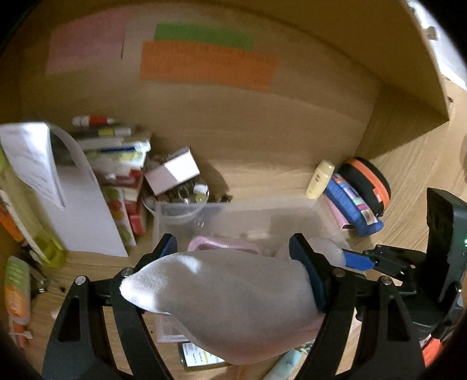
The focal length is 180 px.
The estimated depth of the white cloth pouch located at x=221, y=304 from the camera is 66 mm.
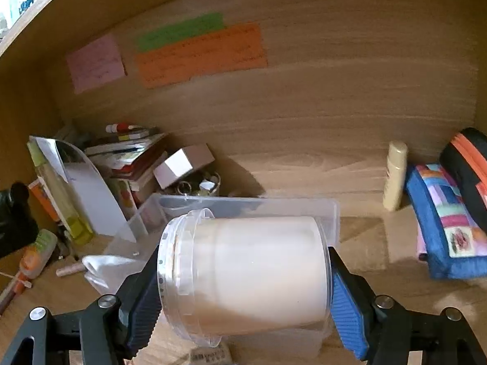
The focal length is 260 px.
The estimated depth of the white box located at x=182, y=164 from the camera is 361 mm.
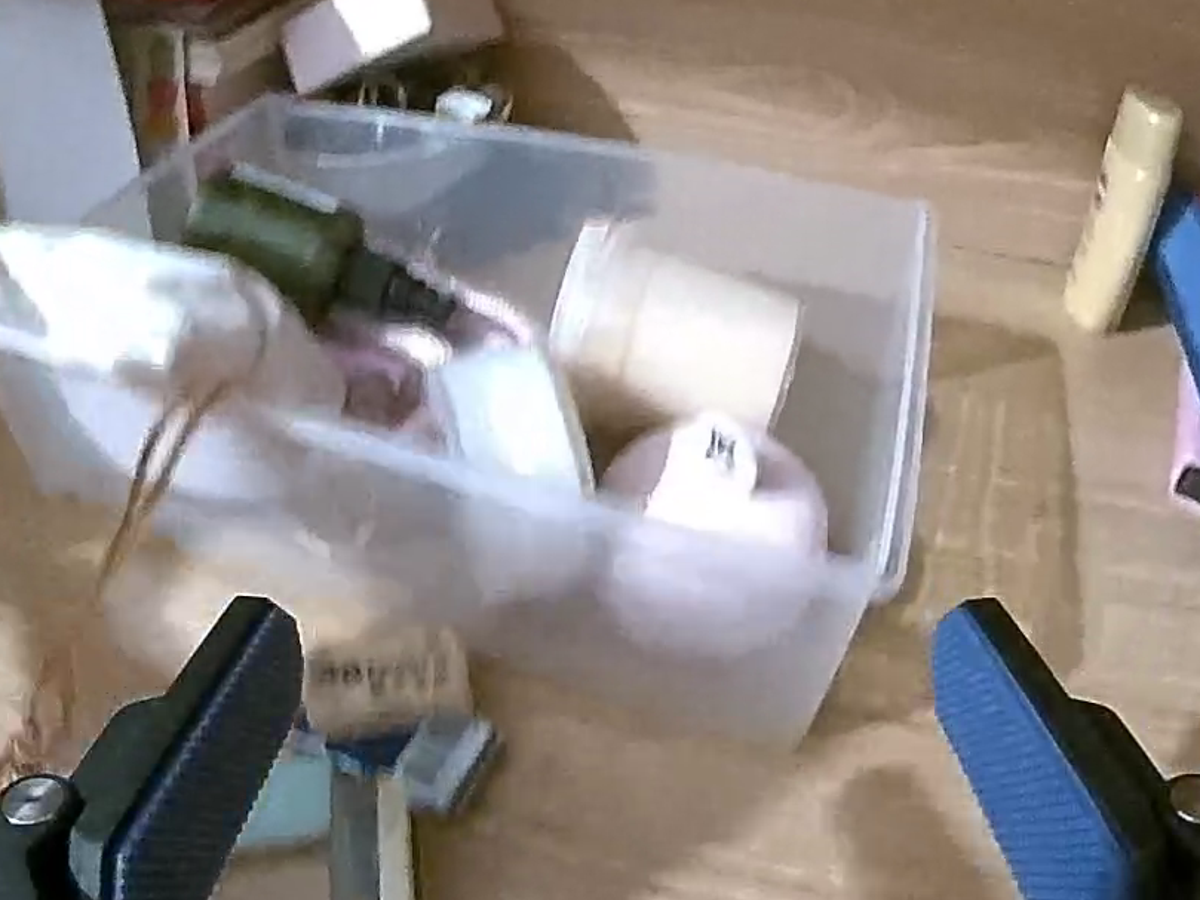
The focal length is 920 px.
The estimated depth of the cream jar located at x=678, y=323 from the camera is 254 mm.
